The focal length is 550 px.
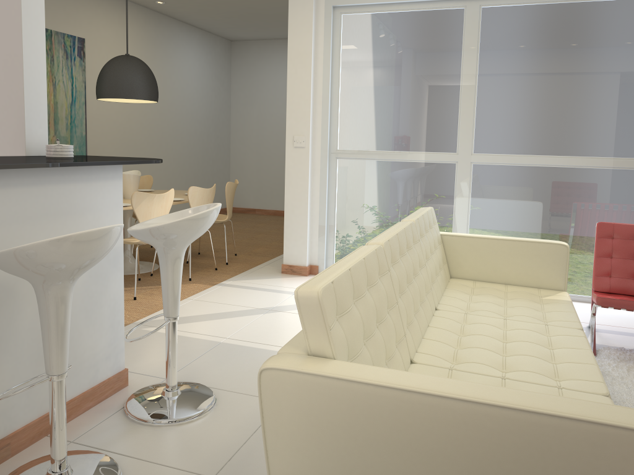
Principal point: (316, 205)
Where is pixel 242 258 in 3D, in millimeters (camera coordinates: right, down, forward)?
(-860, 612, 6318)

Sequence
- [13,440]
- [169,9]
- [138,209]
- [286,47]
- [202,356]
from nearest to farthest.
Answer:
1. [13,440]
2. [202,356]
3. [138,209]
4. [169,9]
5. [286,47]

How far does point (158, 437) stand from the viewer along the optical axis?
244 cm

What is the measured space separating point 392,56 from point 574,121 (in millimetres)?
1723

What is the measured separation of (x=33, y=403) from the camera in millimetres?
2362

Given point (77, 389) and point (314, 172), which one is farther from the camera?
point (314, 172)

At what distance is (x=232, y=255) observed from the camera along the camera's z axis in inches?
255

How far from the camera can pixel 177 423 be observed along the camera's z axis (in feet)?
8.35

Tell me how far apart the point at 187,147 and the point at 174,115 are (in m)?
0.62

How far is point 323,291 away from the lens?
59.1 inches

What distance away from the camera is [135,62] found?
17.5ft

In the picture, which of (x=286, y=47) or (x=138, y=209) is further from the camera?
(x=286, y=47)

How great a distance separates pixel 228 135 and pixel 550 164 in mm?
6636

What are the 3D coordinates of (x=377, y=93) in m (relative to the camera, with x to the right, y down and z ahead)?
(0.58, -1.08, 5.27)

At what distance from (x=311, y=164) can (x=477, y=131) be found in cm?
160

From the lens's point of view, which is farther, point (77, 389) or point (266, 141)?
point (266, 141)

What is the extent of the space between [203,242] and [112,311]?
14.7ft

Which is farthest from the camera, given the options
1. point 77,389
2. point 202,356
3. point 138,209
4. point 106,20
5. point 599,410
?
point 106,20

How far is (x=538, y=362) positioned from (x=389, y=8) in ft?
12.5

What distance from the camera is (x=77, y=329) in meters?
2.58

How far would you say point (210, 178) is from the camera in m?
9.74

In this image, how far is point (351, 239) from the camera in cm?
549

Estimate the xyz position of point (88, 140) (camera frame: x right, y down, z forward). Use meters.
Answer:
(-2.86, -0.81, 6.86)
